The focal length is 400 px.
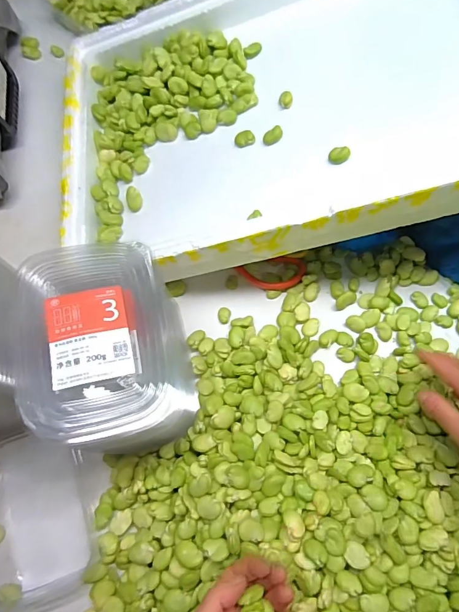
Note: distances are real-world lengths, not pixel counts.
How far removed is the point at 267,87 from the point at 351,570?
0.53 metres

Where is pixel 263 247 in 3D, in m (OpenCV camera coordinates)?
(0.037, -0.058, 0.419)

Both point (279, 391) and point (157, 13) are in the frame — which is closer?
point (279, 391)

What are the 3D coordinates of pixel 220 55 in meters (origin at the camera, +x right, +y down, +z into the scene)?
(-0.006, -0.307, 0.536)

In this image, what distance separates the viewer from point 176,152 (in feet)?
1.73

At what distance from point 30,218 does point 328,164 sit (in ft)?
1.39

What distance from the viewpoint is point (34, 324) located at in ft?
1.12

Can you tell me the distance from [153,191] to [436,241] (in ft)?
1.15

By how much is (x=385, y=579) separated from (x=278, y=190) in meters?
0.40

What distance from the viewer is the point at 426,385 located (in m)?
0.44

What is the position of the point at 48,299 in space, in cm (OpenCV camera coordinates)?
(-14.5, -0.3, 35.1)

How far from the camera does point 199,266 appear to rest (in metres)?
0.45

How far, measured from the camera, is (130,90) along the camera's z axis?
56.9 cm

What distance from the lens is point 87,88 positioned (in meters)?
0.58

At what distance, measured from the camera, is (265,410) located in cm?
43.0

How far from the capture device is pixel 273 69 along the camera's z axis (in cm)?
51.4

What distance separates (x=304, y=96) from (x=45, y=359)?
1.313 feet

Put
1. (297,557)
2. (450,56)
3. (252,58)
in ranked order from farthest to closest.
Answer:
(252,58)
(450,56)
(297,557)

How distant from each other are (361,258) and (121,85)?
1.269 feet

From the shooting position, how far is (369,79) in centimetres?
47.6

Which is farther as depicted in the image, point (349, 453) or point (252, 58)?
point (252, 58)

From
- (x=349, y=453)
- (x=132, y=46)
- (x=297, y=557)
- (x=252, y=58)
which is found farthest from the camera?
(x=132, y=46)

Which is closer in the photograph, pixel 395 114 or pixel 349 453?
pixel 349 453
